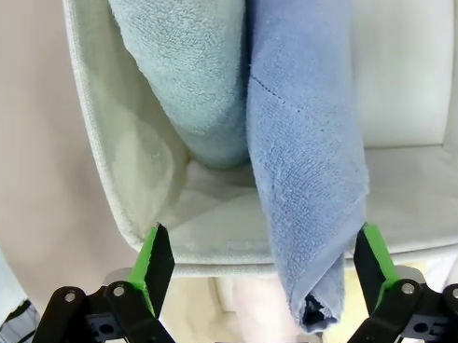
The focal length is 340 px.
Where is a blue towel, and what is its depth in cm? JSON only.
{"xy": [304, 135], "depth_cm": 16.0}
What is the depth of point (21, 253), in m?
0.417
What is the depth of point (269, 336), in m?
0.319
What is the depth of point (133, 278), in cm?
10.2
